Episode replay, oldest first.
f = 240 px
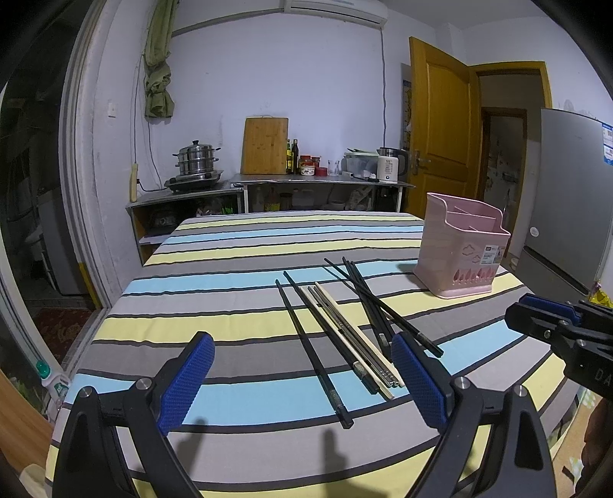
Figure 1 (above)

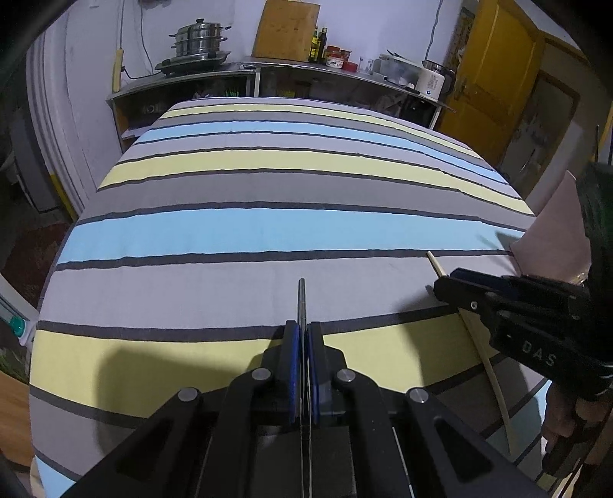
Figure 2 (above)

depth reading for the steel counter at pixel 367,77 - 0.902 m.
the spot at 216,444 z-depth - 0.045 m.
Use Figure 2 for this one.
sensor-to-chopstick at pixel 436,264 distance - 0.173 m.
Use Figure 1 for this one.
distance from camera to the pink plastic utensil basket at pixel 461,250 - 0.277 m.
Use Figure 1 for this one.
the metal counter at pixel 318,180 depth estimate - 1.395 m.
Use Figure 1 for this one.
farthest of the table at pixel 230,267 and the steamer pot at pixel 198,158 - The steamer pot.
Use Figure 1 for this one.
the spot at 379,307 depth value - 0.292 m.
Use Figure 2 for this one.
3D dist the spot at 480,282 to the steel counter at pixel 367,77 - 1.284 m.
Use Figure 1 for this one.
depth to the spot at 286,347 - 0.235 m.
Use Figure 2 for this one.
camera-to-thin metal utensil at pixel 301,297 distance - 0.137 m.
